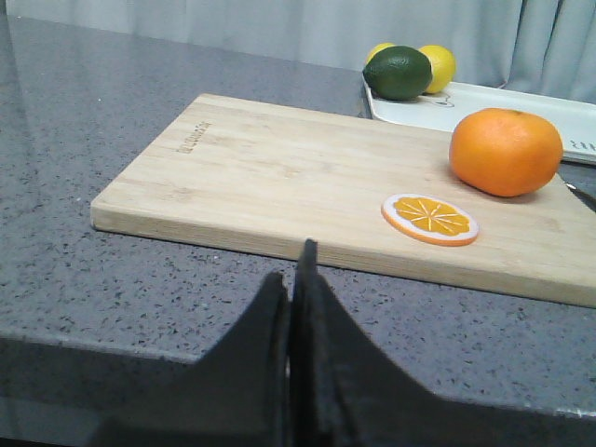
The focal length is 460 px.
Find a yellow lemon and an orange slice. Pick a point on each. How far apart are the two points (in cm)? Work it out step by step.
Yellow lemon: pixel (438, 65), depth ~ 61.6 cm
Orange slice: pixel (430, 218), depth ~ 27.9 cm
Offset in the image plane ~ 22.1 cm
Depth offset = 61.6 - 27.9 = 33.7 cm
Total distance = sqrt(offset in the image plane**2 + depth offset**2) = sqrt(22.1**2 + 33.7**2) = 40.3 cm
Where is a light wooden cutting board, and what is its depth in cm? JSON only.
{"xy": [279, 182], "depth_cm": 30.3}
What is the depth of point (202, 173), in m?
0.298
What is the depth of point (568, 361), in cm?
21.4
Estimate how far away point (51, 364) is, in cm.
18.6
